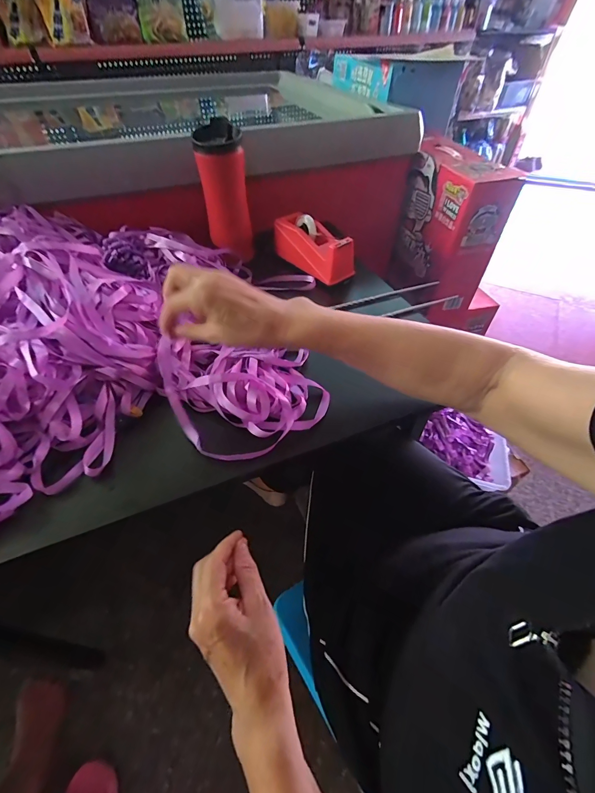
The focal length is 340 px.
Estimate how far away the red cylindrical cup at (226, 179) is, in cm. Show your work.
Opposite edges: (220, 116), (242, 261)
True span ≈ 24.2 cm
Span in pixels = sqrt((242 - 220)^2 + (261 - 116)^2) = 147 px
Depth = focal length * true span / span in pixels = 340 * 24.2 / 147 = 56.0 cm
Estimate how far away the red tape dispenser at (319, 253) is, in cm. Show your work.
Opposite edges: (274, 226), (354, 270)
True span ≈ 15.6 cm
Span in pixels = sqrt((354 - 274)^2 + (270 - 226)^2) = 91 px
Depth = focal length * true span / span in pixels = 340 * 15.6 / 91 = 58.3 cm
